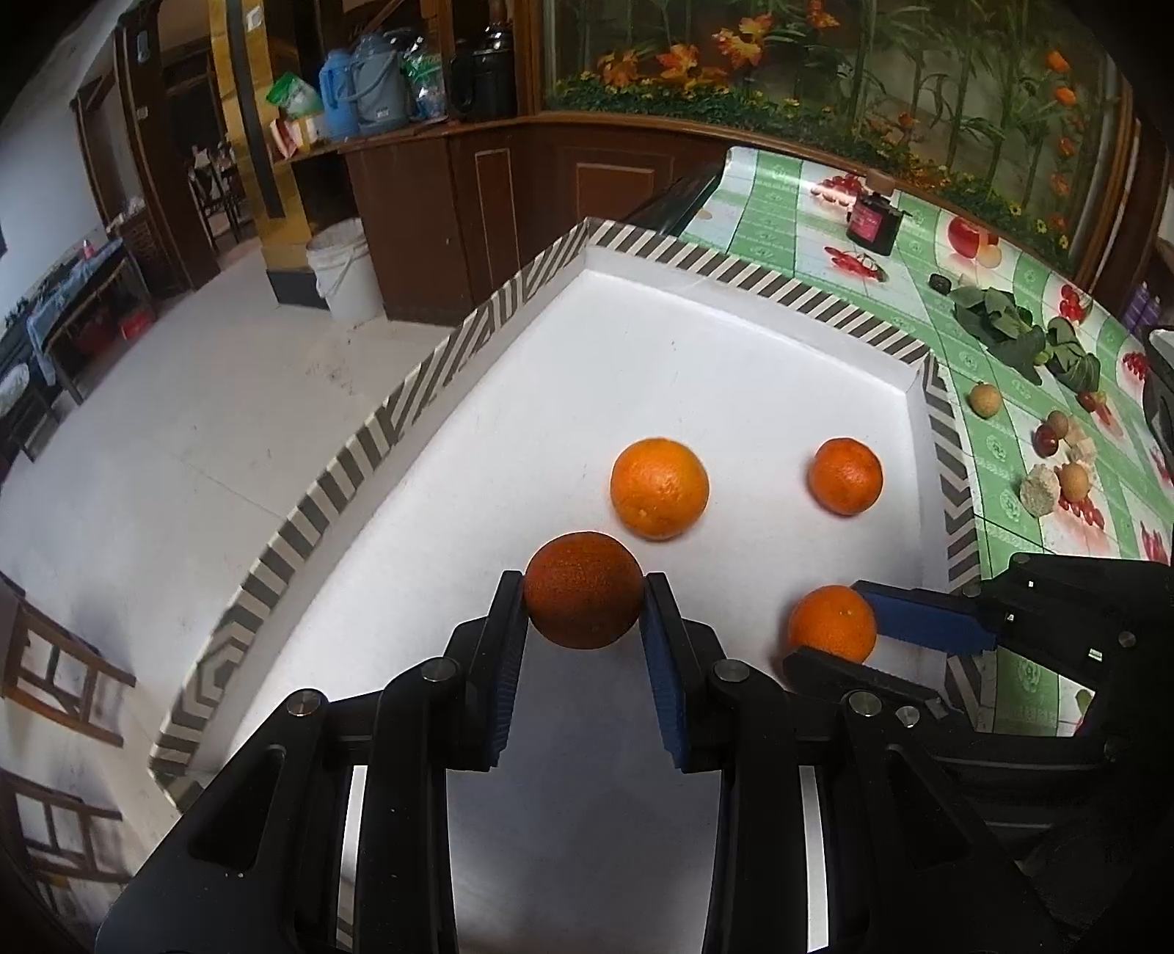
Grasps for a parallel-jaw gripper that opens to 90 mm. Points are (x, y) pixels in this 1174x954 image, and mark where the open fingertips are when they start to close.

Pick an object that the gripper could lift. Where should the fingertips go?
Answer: [[792, 446], [883, 531]]

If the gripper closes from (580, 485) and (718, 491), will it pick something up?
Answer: Yes

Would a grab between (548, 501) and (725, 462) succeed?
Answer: Yes

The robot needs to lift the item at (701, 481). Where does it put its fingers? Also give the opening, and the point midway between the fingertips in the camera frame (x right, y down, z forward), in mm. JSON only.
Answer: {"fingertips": [[580, 479], [726, 531]], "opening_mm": 56, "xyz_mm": [26, 9, 160]}

